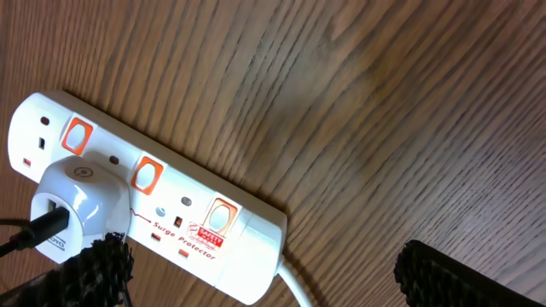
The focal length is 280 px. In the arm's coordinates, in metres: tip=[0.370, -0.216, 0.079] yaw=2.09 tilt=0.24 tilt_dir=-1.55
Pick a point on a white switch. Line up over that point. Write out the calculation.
White switch: pixel (218, 220)
Spot straight below the gripper: (299, 166)
Offset right in the image ≈ -0.047 m
Offset up in the image ≈ -0.032 m
Image right, in the arm's axes = (cos(yaw), sin(yaw)) = (cos(2.09), sin(2.09)) = (-0.496, 0.868)
Image up, in the arm's axes = (-sin(yaw), cos(yaw)) = (-0.868, -0.496)
Move = offset right × image right + offset up × image up = -0.047 × (-0.496, 0.868) + (-0.032) × (-0.868, -0.496) = (0.051, -0.025) m
New position = tip + move = (0.370, -0.216) + (0.051, -0.025) = (0.421, -0.241) m
Distance to move = √(0.051² + (-0.025)²) = 0.057 m
Lined up to begin with (within 0.02 m)? 0.057 ≥ 0.02, so no
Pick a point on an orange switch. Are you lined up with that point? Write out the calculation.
Orange switch: pixel (80, 129)
Spot straight below the gripper: (299, 166)
Offset right in the image ≈ -0.143 m
Offset up in the image ≈ 0.020 m
Image right, in the arm's axes = (cos(yaw), sin(yaw)) = (cos(2.09), sin(2.09)) = (-0.496, 0.868)
Image up, in the arm's axes = (-sin(yaw), cos(yaw)) = (-0.868, -0.496)
Move = offset right × image right + offset up × image up = -0.143 × (-0.496, 0.868) + 0.020 × (-0.868, -0.496) = (0.054, -0.134) m
New position = tip + move = (0.370, -0.216) + (0.054, -0.134) = (0.424, -0.350) m
Distance to move = √(0.054² + (-0.134)²) = 0.144 m
Lined up (within 0.02 m)? 0.144 ≥ 0.02, so no
